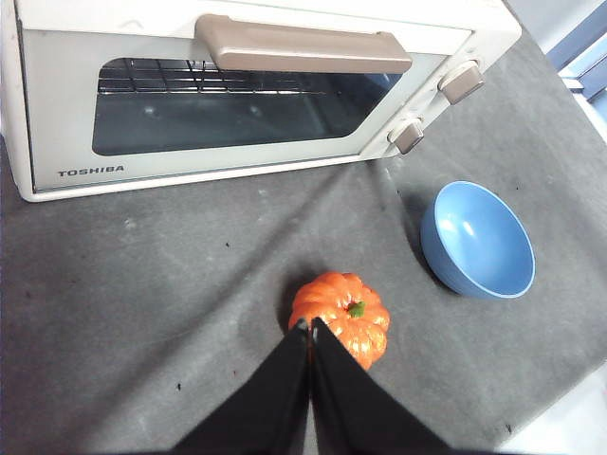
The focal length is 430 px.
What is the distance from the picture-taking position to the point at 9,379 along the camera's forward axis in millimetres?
271

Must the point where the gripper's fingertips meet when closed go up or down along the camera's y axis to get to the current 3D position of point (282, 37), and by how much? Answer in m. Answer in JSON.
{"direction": "up", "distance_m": 0.131}

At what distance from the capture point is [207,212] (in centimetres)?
39.1

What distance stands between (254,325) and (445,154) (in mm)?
385

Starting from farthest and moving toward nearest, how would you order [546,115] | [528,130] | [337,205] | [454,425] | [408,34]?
[546,115] > [528,130] > [337,205] > [454,425] > [408,34]

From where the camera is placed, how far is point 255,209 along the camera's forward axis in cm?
41.6

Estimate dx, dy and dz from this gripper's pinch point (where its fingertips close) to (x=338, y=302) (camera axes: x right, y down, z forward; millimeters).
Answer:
(22, 34, 216)

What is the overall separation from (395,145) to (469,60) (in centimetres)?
13.8

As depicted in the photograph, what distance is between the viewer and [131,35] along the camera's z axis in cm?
21.2

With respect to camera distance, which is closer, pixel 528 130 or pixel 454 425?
pixel 454 425

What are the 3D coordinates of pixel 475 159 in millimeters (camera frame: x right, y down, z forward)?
(240, -100, 629)

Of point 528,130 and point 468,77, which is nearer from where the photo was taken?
point 468,77

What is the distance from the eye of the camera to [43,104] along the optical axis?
0.755ft

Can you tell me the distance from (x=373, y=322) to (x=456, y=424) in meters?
0.142

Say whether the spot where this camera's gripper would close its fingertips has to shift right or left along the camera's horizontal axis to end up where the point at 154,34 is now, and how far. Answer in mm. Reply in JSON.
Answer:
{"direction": "left", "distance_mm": 78}

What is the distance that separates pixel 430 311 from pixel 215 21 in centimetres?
35.1

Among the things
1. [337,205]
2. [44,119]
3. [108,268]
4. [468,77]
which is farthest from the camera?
[337,205]

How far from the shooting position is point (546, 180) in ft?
2.276

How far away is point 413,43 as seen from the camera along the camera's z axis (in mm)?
314

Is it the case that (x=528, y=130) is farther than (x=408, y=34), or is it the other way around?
(x=528, y=130)

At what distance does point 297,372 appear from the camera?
3.59 inches

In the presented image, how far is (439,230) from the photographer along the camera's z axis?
0.439 meters

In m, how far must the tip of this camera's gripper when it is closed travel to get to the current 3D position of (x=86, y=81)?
0.184

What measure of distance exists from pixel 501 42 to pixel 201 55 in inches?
10.22

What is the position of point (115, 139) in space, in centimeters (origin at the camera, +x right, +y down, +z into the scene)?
(-12.8, -5.8, 28.5)

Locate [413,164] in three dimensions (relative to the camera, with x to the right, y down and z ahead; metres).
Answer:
(0.134, -0.083, 0.560)

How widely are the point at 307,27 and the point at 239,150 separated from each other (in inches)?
5.34
